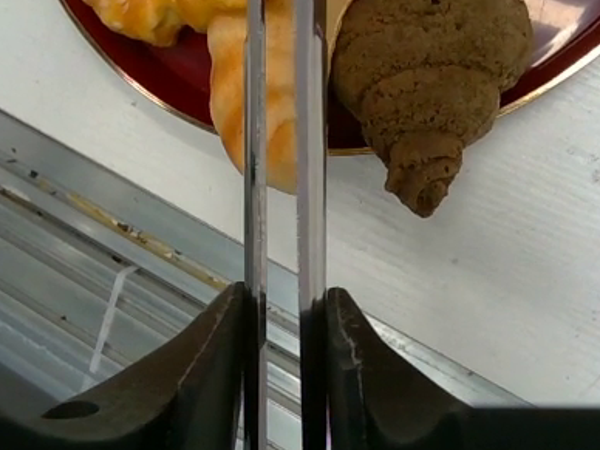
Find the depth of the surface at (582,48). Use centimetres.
about 22 centimetres

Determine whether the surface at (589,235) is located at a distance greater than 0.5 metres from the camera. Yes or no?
no

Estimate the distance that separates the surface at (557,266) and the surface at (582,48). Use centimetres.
about 9 centimetres

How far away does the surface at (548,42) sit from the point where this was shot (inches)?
about 9 inches

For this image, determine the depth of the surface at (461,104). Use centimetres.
about 19 centimetres

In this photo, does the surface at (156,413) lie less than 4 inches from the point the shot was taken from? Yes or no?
yes

